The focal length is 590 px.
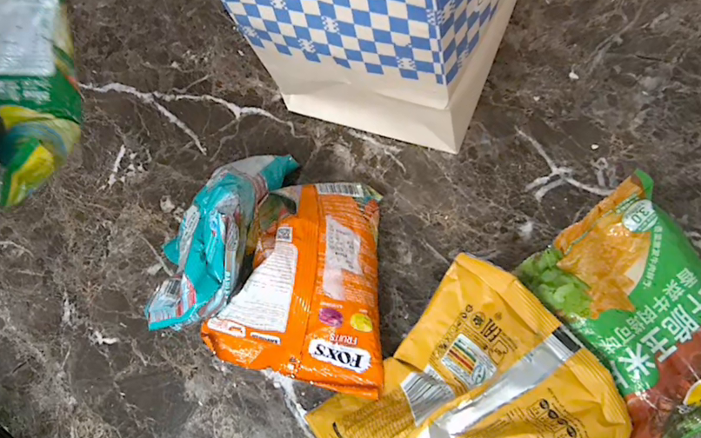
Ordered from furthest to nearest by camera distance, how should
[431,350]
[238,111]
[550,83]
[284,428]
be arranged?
[238,111], [550,83], [284,428], [431,350]

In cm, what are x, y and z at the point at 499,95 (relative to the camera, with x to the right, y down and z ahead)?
(11.4, -9.2, 48.0)

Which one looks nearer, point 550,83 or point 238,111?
point 550,83

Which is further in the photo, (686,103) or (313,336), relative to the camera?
(686,103)

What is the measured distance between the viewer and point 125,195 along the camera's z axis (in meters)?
0.526

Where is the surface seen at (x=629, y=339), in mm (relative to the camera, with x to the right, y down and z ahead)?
(163, 67, 371)

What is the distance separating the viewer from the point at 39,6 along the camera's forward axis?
33.8cm

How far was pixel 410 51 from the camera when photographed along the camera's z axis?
355 mm

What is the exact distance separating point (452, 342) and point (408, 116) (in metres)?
0.155

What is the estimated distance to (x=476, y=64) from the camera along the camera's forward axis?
0.419 metres

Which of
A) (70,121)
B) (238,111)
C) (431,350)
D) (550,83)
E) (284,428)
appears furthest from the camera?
(238,111)

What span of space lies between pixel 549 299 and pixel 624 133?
14.2 centimetres

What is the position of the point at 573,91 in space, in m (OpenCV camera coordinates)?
(0.166, -0.091, 0.468)

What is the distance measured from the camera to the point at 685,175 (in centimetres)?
43.6

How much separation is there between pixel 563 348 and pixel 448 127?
158 millimetres

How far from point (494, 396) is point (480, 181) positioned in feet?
0.532

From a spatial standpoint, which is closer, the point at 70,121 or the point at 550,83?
the point at 70,121

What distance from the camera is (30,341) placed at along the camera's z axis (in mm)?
506

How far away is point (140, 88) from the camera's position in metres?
0.556

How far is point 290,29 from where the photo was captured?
38.3cm

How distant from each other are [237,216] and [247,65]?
0.196 m

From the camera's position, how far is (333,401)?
42.3 centimetres

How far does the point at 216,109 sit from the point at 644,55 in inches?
13.73
